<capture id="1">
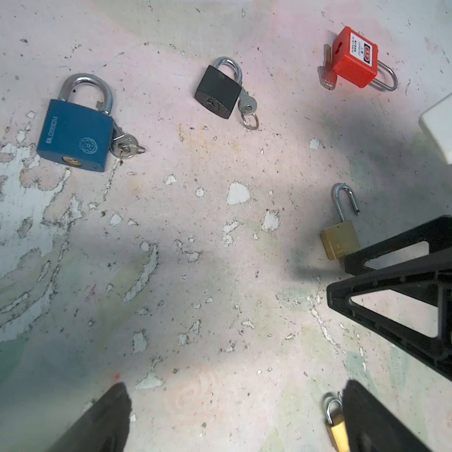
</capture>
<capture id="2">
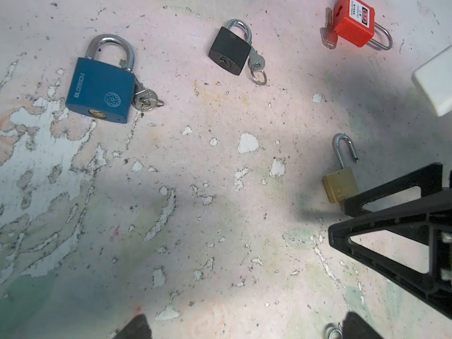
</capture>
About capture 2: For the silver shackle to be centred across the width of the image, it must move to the right.
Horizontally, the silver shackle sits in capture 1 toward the left.
